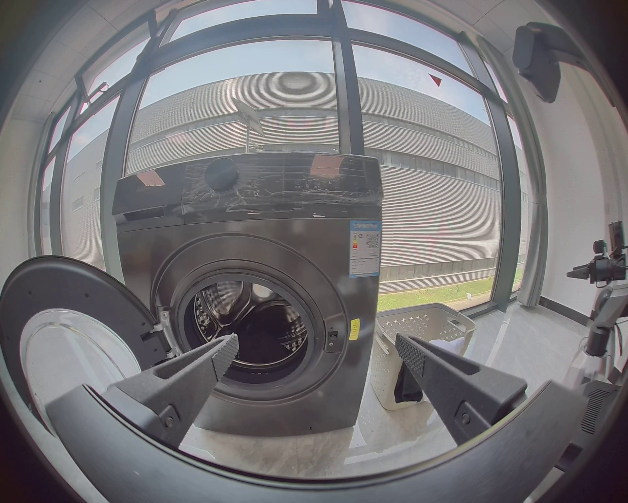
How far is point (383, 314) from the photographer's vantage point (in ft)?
2.16

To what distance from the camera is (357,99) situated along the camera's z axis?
2.059 ft

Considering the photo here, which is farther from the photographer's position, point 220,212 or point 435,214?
point 435,214

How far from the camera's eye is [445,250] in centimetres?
94.1

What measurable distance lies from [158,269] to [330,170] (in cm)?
38.4

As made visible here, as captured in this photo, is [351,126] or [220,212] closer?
[220,212]

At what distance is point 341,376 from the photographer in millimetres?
369

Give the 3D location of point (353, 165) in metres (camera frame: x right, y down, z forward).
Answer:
(0.070, -0.149, 0.273)

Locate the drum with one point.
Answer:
(251, 327)

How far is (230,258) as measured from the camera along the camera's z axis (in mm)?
286

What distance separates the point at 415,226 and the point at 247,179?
94.7 centimetres

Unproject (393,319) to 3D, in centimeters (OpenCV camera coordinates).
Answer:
(34.6, 29.7, 66.1)

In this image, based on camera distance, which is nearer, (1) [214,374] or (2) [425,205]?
(1) [214,374]

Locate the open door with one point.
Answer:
[65,314]

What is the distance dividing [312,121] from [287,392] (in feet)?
3.74

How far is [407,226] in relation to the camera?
2.911 ft

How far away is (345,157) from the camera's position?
0.27m

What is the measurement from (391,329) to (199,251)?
2.411ft

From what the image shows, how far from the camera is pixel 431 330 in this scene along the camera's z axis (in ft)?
1.96
